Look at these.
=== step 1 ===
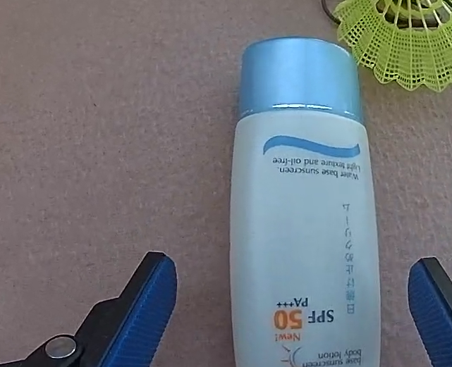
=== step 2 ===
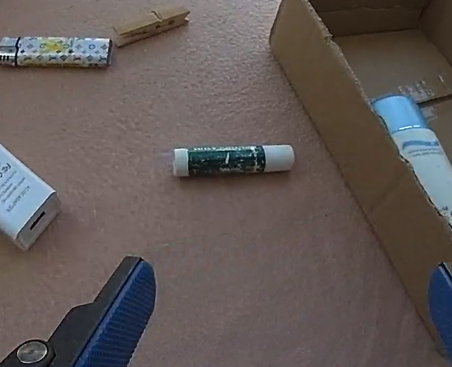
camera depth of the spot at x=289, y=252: 0.264 m.
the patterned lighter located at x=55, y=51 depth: 0.289 m.
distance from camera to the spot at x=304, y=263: 0.263 m.
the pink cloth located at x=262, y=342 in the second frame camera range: 0.236 m.
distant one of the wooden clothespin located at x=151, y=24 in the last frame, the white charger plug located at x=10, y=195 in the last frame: The wooden clothespin.
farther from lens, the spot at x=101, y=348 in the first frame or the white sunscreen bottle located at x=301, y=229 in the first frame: The white sunscreen bottle located at x=301, y=229 in the first frame.
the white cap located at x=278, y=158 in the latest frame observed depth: 0.275 m.
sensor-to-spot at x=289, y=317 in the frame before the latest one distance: 0.129 m.
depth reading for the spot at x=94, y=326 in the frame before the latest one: 0.090 m.
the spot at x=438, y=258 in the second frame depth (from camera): 0.220 m.
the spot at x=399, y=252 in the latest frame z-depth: 0.254 m.
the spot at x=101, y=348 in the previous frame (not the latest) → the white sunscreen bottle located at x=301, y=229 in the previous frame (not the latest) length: 0.076 m.
